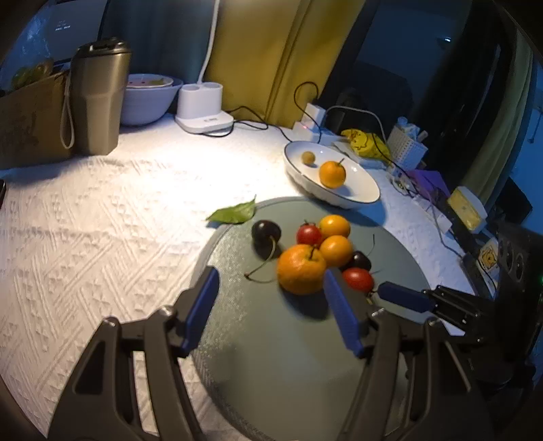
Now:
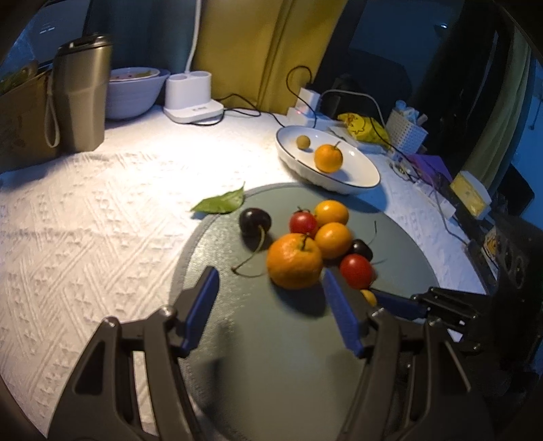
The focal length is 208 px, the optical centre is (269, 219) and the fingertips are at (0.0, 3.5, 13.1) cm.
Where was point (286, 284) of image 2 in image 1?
[295, 290]
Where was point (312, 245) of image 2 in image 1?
[318, 255]
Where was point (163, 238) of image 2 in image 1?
[180, 244]
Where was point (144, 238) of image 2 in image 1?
[161, 244]
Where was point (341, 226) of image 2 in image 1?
[343, 238]
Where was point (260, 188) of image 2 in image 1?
[269, 201]
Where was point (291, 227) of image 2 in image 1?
[298, 238]
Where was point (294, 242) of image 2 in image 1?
[303, 252]
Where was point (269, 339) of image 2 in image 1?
[277, 339]
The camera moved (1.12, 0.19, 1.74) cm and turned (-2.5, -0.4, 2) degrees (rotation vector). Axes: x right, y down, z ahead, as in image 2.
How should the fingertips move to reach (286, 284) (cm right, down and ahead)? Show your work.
In image 1: (295, 290)
Lens distortion: small
Without the rotation = (295, 290) rotated by (2.5, 0.4, -2) degrees = (298, 279)
Parallax in x = 298 - 286 = 12 px
Pixels from centre = 298 - 269 = 29 px
Depth = (focal length × move right - pixels from centre × move ahead) / parallax = (208 × 1.12 - 29 × 1.74) / 12 = (232.96 - 50.46) / 12 = 182.5 / 12 = 15.2 cm
Right of the camera ≈ 1.3 cm
Down from the camera ≈ 4.9 cm
From the fingertips = (right, down, depth) - fingertips = (1.3, 4.9, 15.2) - (0.0, 3.5, 13.1) = (1.3, 1.4, 2.1) cm
Is that point where the fingertips would close? no
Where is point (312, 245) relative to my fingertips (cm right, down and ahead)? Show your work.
In image 1: (318, 255)
Lens distortion: small
Without the rotation = (318, 255) rotated by (2.5, 0.4, -2) degrees = (320, 244)
Parallax in x = 320 - 312 = 8 px, too small to triangulate
Depth ≈ 15.1 cm
Right of the camera = (x - centre x) × depth / focal length = (312 - 269) × 15.1 / 208 = 3.1 cm
Down from the camera = (y - centre y) × depth / focal length = (245 - 219) × 15.1 / 208 = 1.9 cm
From the fingertips = (right, down, depth) - fingertips = (3.1, 1.9, 15.1) - (0.0, 3.5, 13.1) = (3.1, -1.6, 2.0) cm
Is that point where the fingertips would close? no
